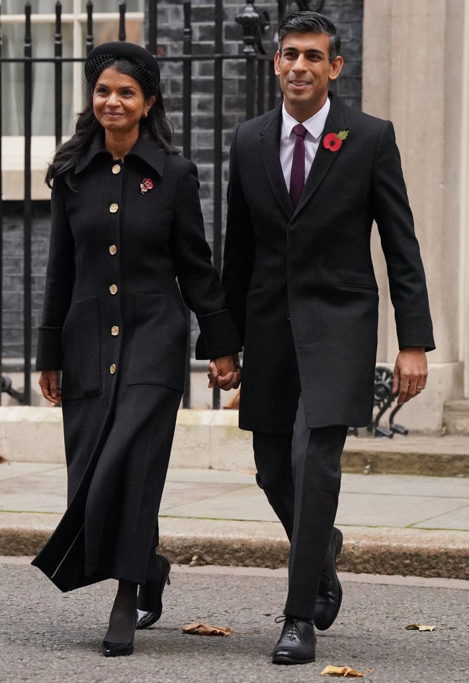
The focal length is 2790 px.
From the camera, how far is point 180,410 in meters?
16.4

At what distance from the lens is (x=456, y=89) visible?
1686cm

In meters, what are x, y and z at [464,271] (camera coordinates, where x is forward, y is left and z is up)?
(17.23, -1.43, 0.43)

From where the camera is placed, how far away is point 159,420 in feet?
29.2

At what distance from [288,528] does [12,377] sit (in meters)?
10.3

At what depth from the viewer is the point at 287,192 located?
8875 millimetres

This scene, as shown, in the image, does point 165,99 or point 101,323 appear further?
point 165,99

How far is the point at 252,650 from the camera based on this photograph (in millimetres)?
8789

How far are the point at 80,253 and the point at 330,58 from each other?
3.39 ft

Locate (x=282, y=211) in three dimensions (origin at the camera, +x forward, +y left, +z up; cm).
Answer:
(887, -15, 41)

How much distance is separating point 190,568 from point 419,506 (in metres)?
1.77

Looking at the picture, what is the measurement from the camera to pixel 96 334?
902cm

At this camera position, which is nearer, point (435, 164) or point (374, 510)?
point (374, 510)

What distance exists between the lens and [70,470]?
9.06m

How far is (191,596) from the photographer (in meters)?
10.6

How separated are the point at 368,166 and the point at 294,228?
31 centimetres

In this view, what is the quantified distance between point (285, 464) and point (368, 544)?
2.34 m

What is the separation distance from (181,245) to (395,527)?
3.15 metres

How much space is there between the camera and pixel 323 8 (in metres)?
17.7

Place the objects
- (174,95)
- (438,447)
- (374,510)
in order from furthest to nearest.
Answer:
(174,95)
(438,447)
(374,510)

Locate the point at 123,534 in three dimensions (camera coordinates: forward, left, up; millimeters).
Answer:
(8703, 347, -604)

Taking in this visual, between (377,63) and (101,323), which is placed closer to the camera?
(101,323)

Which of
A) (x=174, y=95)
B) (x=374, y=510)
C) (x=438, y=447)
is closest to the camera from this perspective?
(x=374, y=510)
